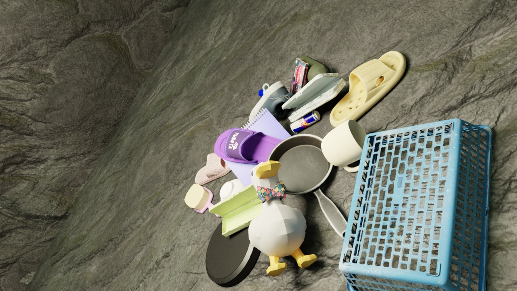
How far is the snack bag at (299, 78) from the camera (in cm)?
121.2
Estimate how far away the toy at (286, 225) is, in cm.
90.5
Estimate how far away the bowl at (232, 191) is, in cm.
119.4
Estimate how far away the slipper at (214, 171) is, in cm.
138.2
